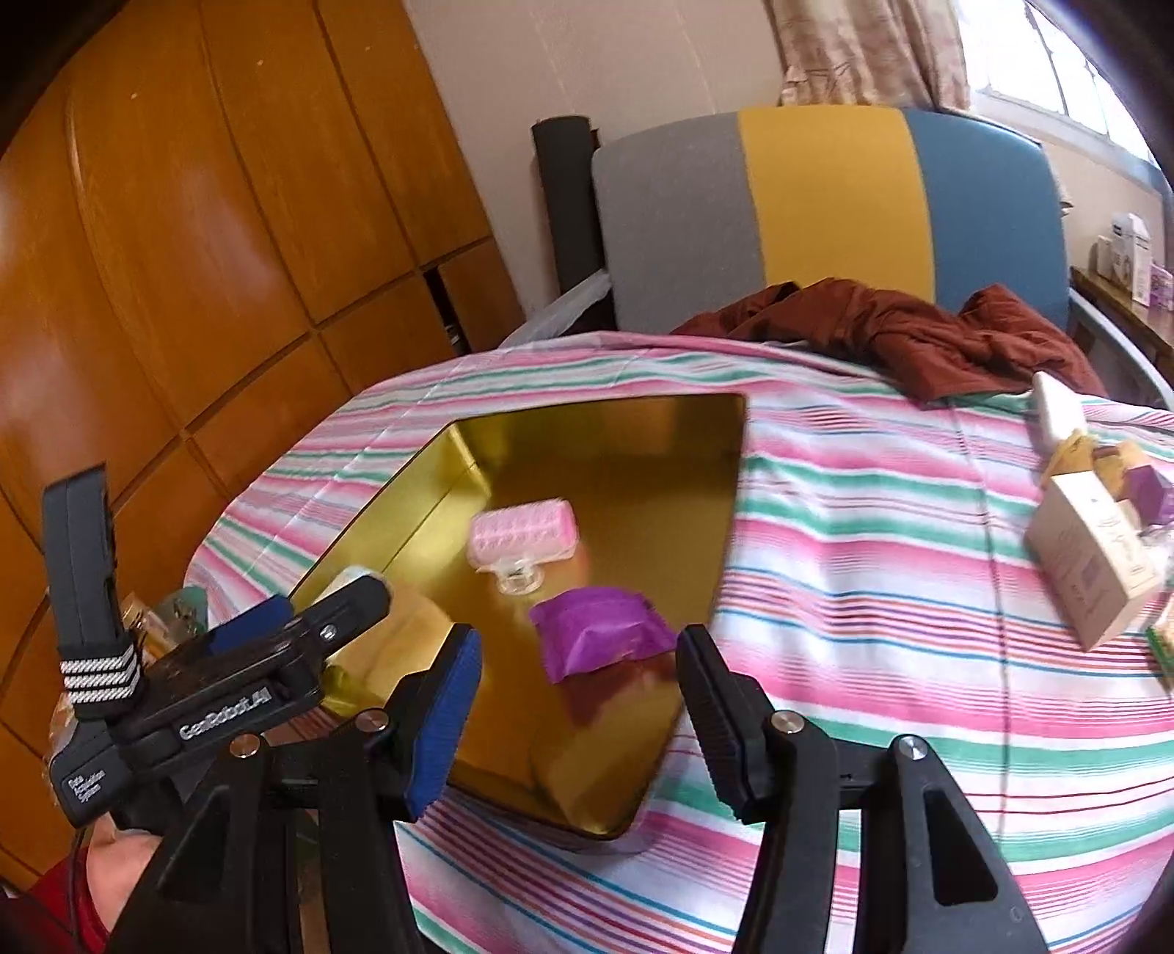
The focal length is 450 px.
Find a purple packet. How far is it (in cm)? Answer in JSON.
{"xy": [593, 627], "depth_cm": 20.2}
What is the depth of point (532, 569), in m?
0.273
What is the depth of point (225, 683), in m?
0.093
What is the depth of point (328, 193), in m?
0.776
